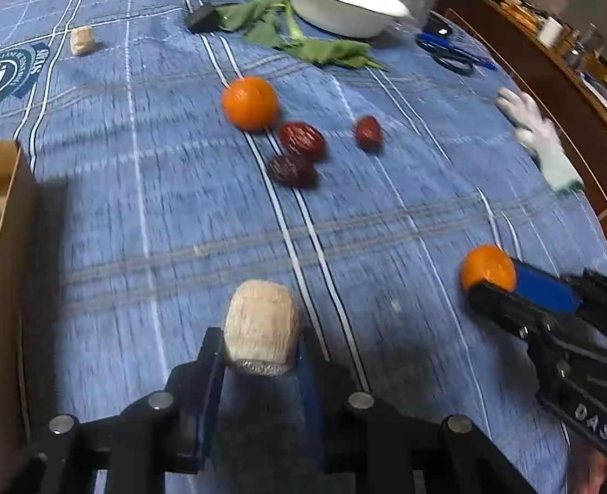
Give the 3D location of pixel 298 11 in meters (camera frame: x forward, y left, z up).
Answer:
(0.295, -0.003, 0.255)

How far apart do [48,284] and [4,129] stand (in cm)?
13.7

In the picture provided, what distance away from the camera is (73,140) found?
0.525 feet

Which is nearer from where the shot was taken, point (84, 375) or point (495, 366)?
point (84, 375)

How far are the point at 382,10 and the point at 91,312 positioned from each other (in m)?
0.413

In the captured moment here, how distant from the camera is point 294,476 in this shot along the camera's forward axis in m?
0.114

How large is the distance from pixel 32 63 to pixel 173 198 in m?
0.220

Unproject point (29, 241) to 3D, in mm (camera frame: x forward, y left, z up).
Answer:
(125, 137, 3)

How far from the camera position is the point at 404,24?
0.385 m

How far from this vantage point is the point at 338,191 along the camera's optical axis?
19.3 centimetres

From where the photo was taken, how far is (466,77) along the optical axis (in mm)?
353

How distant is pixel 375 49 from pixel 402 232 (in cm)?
23.5

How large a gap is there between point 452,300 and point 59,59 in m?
0.353

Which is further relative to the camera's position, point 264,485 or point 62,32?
point 62,32

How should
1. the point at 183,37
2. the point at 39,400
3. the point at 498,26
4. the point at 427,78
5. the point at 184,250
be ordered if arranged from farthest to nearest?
the point at 498,26 → the point at 427,78 → the point at 183,37 → the point at 184,250 → the point at 39,400

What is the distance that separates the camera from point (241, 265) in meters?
0.154

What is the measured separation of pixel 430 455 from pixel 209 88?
23.8 cm

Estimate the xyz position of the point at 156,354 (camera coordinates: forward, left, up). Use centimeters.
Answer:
(12.4, 6.1, -4.5)

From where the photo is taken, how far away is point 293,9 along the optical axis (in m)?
0.304

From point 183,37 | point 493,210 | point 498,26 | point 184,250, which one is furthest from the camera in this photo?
point 498,26

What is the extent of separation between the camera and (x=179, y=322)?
0.437 feet

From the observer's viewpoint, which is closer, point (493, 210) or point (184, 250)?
point (184, 250)

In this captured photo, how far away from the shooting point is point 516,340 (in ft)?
0.588
